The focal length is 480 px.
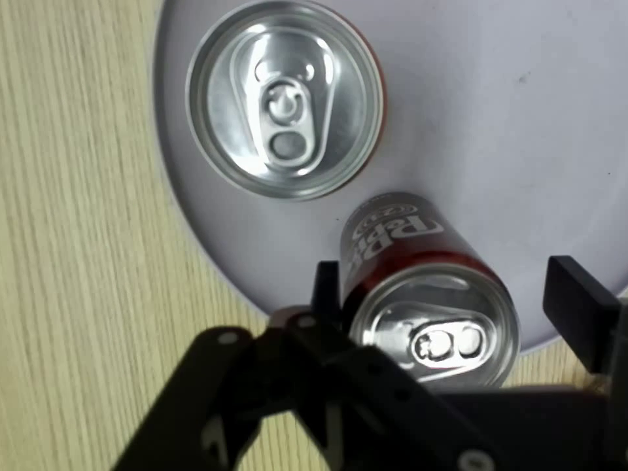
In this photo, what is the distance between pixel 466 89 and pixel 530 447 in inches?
7.31

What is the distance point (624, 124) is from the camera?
0.223m

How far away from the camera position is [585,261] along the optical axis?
238 mm

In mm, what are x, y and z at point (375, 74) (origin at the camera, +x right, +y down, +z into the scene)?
(17, -44, 128)

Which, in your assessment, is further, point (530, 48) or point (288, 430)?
point (288, 430)

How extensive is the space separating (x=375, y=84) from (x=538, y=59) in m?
0.135

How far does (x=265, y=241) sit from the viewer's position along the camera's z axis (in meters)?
0.246

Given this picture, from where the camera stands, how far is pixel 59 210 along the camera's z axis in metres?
0.256

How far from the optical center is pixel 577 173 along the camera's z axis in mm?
231

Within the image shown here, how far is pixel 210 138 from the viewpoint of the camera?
0.138m

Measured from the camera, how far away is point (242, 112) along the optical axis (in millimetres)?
133

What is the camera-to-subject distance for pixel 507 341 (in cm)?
14.2

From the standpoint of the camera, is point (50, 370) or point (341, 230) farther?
point (50, 370)

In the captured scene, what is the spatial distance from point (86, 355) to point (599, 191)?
286 mm

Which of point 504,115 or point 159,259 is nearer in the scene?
point 504,115

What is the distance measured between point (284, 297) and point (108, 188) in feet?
0.344

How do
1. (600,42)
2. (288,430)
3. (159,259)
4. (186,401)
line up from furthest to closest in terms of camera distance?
(288,430), (159,259), (600,42), (186,401)

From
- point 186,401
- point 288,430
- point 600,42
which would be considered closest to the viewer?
point 186,401

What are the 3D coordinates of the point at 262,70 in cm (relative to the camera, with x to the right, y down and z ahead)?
(-1.4, -4.4, 13.0)

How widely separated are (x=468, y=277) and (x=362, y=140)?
0.167 feet

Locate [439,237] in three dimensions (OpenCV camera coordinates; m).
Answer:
(0.043, 0.001, 0.159)

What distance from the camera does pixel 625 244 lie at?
231 millimetres

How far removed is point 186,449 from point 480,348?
9.4 cm
